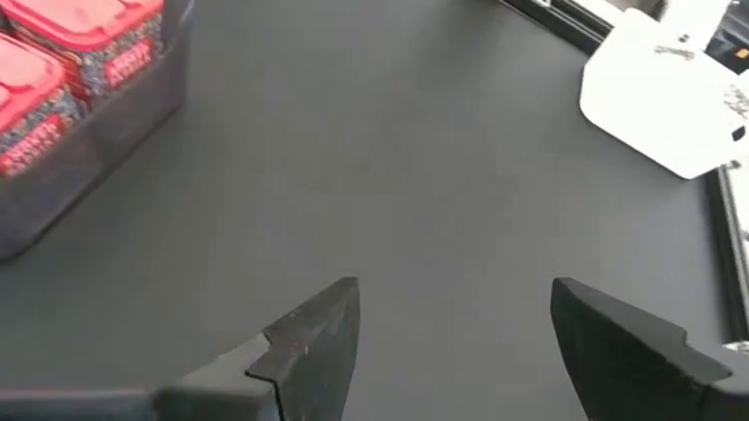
sideways move to the pink boxes at (72, 51) (cm; positive means right) = -18.4
the pink boxes at (72, 51) ahead of fingertips along the gripper's axis (cm) = 13.5
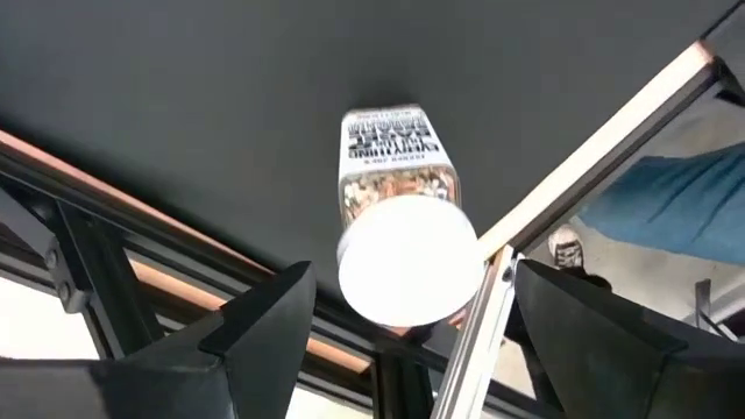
the white lid at (406, 258) ahead of fingertips along the gripper's axis (cm) = 0.7
